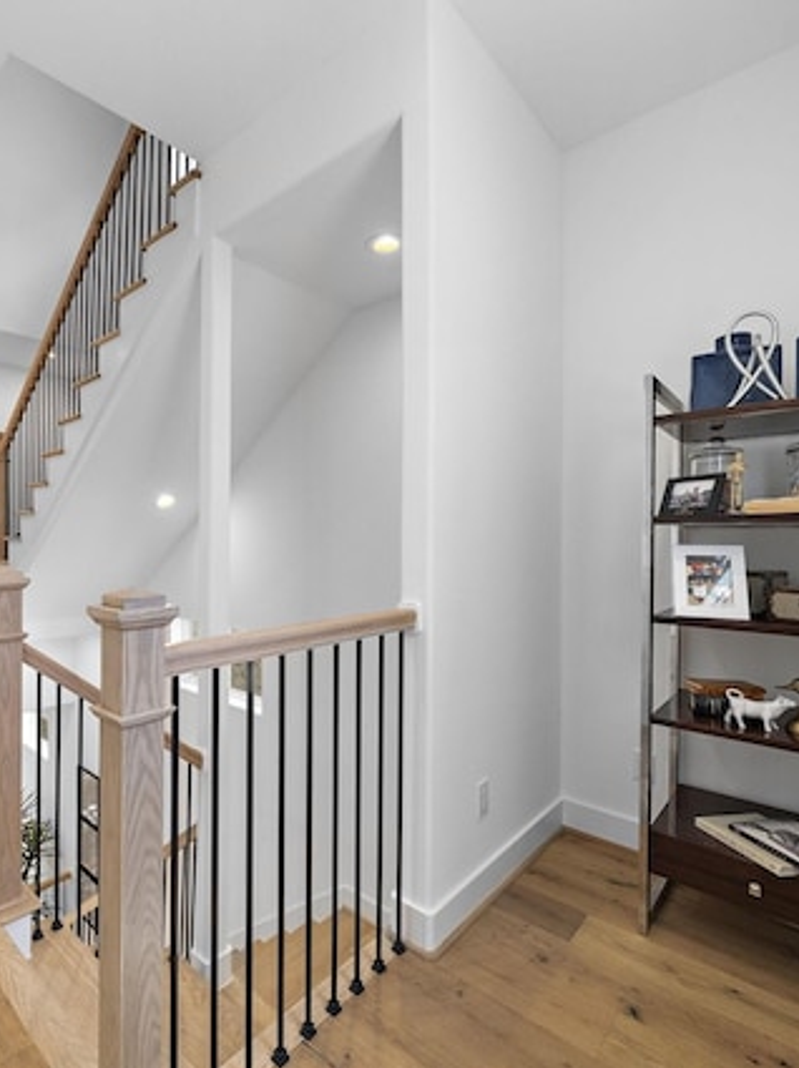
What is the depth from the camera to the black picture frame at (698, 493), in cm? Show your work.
Opposite edges: (661, 497), (729, 492)
Actual size parallel to the image plane ≈ 19.4 cm
Apparent size = √((729 - 661)² + (497 - 492)²) = 68 px
Focal length ≈ 640 px
Depth = focal length × actual size / apparent size = 640 × 19.4 / 68 = 182.6 cm
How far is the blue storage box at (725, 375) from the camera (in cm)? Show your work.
Opposite edges: (690, 369), (783, 369)
Actual size parallel to the image plane ≈ 27.3 cm
Apparent size = 783 - 690 = 93 px
Depth = focal length × actual size / apparent size = 640 × 27.3 / 93 = 187.9 cm
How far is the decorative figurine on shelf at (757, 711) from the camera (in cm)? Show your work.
Opposite edges: (725, 696), (798, 706)
Actual size parallel to the image plane ≈ 20.1 cm
Apparent size = √((798 - 725)² + (706 - 696)²) = 74 px
Depth = focal length × actual size / apparent size = 640 × 20.1 / 74 = 173.8 cm
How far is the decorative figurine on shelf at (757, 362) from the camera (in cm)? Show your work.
Opposite edges: (758, 310), (769, 400)
Actual size parallel to the image plane ≈ 26.0 cm
Apparent size = √((769 - 758)² + (400 - 310)²) = 91 px
Depth = focal length × actual size / apparent size = 640 × 26.0 / 91 = 182.9 cm
